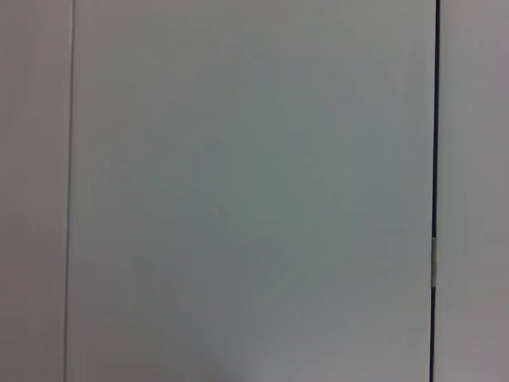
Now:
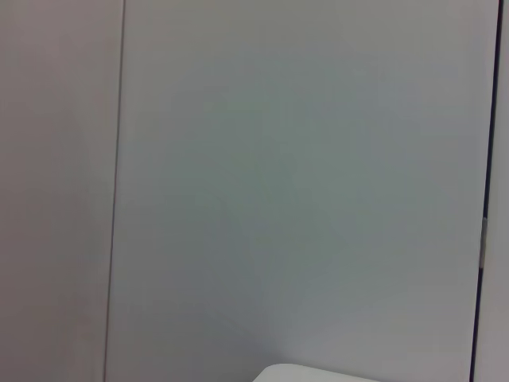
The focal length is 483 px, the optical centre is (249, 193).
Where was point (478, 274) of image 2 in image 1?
[431, 294]
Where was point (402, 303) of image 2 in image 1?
[360, 325]
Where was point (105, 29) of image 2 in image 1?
[53, 60]
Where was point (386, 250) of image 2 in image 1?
[342, 272]
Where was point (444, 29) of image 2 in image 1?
[386, 55]
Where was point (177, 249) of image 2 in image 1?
[134, 281]
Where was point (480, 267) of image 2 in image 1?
[433, 286]
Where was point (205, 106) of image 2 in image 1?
[157, 134]
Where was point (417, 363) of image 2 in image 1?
out of view
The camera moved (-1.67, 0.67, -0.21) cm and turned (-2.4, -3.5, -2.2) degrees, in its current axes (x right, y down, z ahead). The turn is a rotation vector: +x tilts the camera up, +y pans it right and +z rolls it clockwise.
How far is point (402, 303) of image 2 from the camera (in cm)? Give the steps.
Same point in image 1: (360, 325)
Lens distortion: small
With the camera's turn undone = (360, 325) rotated by (2.4, 3.5, 2.2) degrees = (385, 310)
Shift in x = 385 - 402 = -17 px
Pixels from centre = 385 - 249 = 136 px
Depth = (focal length * move right - pixels from centre * move ahead) / shift = (483 * (-1.67) - 136 * (-0.21)) / (-17) = (-806.61 - (-28.56)) / (-17) = -778.05 / (-17) = 45.8 cm
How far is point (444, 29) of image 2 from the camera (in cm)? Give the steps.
Same point in image 1: (386, 55)
Lens distortion: small
With the camera's turn undone = (386, 55) rotated by (2.4, 3.5, 2.2) degrees = (426, 36)
Shift in x = 426 - 444 = -18 px
Pixels from centre = 426 - 249 = 177 px
Depth = (focal length * move right - pixels from centre * move ahead) / shift = (483 * (-1.67) - 177 * (-0.21)) / (-18) = (-806.61 - (-37.17)) / (-18) = -769.44 / (-18) = 42.7 cm
